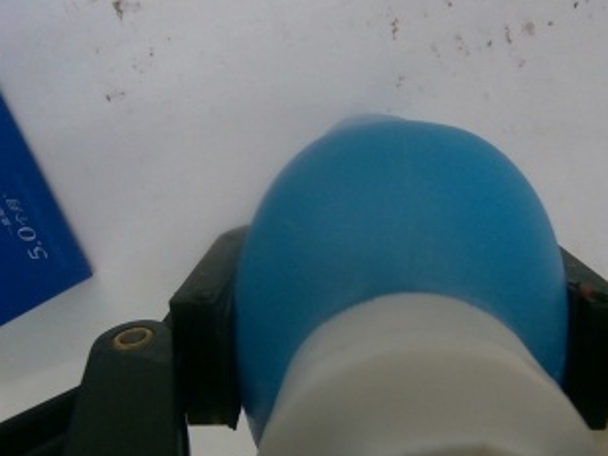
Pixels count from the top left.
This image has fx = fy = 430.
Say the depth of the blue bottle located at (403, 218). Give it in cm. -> ~7.6 centimetres
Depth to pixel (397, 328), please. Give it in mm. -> ~60 millimetres
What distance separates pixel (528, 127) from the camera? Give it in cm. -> ~20.7 centimetres
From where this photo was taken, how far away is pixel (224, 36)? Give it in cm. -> ~21.3 centimetres
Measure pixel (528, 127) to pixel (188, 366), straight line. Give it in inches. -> ~7.9 inches
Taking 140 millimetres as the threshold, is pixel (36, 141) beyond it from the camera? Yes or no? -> yes
